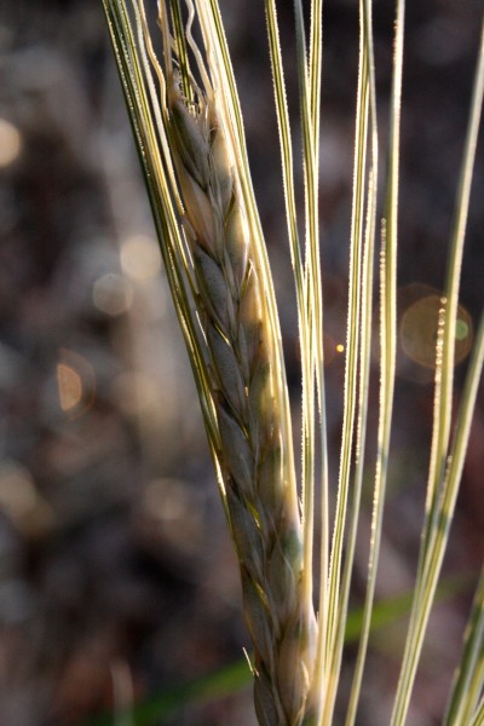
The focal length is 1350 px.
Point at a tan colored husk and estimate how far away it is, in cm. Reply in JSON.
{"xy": [245, 408], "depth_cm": 15.9}
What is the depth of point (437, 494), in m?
0.146
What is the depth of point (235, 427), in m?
0.161
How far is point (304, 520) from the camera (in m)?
0.161
